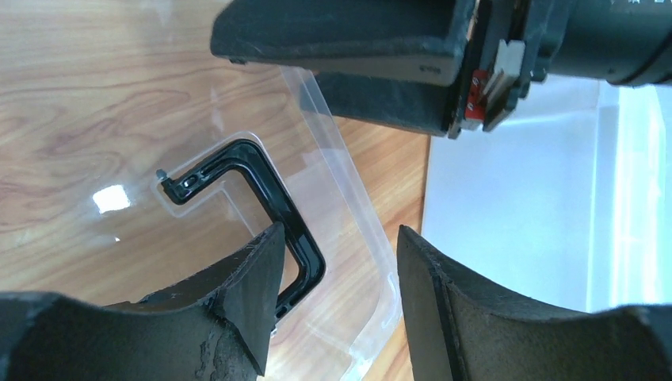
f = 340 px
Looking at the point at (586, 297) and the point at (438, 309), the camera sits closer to the point at (438, 309).
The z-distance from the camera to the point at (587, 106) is 191 millimeters.
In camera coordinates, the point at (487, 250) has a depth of 223 millimeters.
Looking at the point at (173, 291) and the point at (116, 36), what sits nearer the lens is the point at (173, 291).
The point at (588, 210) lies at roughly 182 millimeters from the camera.
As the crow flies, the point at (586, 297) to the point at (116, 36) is 245 millimeters.
